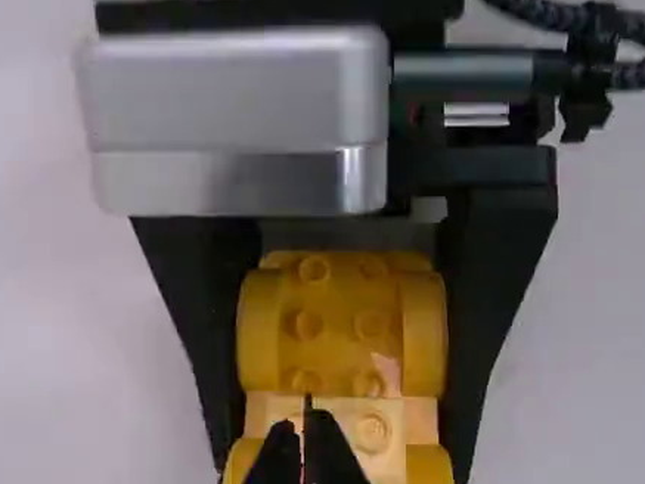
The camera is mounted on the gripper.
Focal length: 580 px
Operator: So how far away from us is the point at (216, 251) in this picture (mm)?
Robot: 142 mm
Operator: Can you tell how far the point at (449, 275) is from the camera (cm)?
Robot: 14.5 cm
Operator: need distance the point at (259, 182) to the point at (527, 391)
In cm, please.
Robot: 12.3 cm
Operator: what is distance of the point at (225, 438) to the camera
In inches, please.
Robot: 6.0 in
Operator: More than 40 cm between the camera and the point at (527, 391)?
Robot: no
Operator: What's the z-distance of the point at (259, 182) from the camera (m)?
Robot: 0.091 m
